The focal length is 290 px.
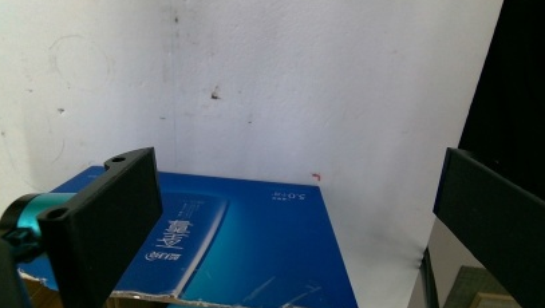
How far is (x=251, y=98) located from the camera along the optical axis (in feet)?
0.937

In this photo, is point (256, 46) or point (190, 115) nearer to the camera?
point (256, 46)

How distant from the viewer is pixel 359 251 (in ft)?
1.151

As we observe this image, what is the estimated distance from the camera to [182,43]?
0.876 ft

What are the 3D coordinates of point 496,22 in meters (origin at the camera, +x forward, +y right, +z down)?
(0.266, 0.207, -0.122)

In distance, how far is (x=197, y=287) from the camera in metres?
0.169

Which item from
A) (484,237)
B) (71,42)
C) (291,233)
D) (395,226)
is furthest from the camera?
(395,226)

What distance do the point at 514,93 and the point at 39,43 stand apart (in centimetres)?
48.2

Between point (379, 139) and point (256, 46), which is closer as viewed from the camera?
point (256, 46)

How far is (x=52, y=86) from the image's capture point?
279 mm

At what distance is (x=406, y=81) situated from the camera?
28.2 cm

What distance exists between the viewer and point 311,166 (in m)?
0.311

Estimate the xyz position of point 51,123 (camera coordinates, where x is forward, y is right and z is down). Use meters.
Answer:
(0.292, -0.224, -0.031)

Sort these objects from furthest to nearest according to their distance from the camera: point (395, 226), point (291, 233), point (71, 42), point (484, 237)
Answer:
point (395, 226) → point (71, 42) → point (291, 233) → point (484, 237)

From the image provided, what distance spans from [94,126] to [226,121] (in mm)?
135

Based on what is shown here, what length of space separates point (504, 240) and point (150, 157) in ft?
0.333

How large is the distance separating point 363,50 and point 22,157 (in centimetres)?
36.6

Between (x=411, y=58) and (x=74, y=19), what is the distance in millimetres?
314

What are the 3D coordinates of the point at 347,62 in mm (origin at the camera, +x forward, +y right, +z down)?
(275, 71, -87)

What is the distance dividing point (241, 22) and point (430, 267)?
1.143 ft

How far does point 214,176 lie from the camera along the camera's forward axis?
31.4cm

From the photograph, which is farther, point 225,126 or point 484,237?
point 225,126

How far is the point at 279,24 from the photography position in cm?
26.3
